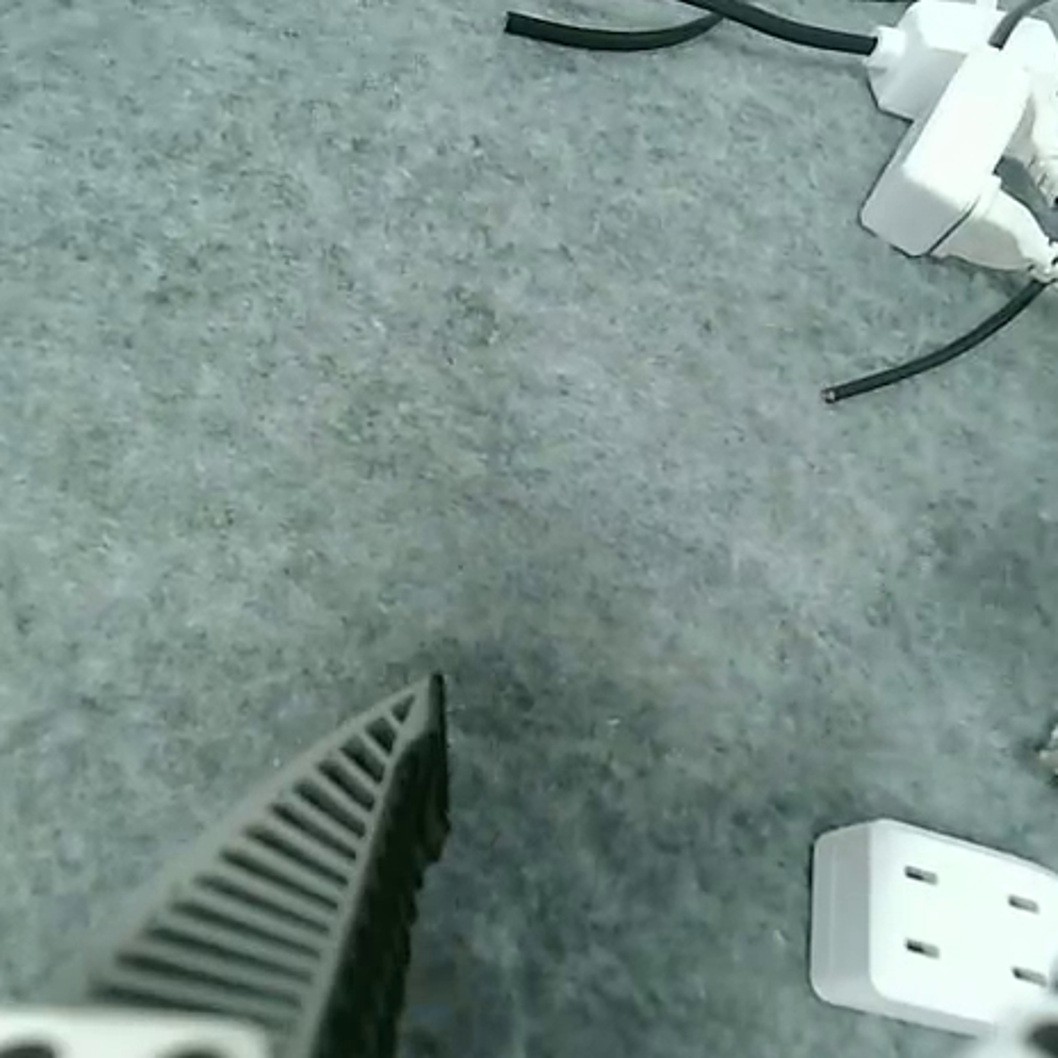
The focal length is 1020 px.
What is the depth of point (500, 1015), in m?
0.161
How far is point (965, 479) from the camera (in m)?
0.251
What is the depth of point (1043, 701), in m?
0.228
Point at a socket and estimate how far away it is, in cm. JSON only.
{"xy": [945, 922], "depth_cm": 17.4}
